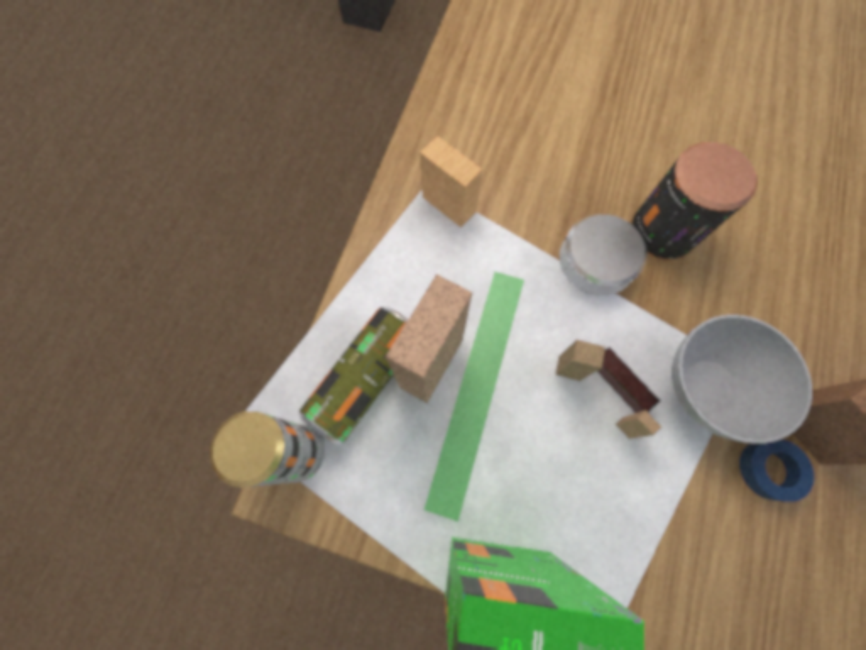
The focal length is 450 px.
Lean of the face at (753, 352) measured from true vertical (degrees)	32 deg
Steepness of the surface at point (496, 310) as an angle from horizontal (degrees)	0 deg
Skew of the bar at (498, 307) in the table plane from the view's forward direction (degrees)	19 deg
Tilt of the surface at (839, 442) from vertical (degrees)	0 deg
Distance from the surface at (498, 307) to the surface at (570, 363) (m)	0.11m
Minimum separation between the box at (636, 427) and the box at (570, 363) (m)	0.05m
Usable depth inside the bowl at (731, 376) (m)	0.06m
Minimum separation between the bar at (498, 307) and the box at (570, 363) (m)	0.06m
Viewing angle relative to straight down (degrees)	17 deg
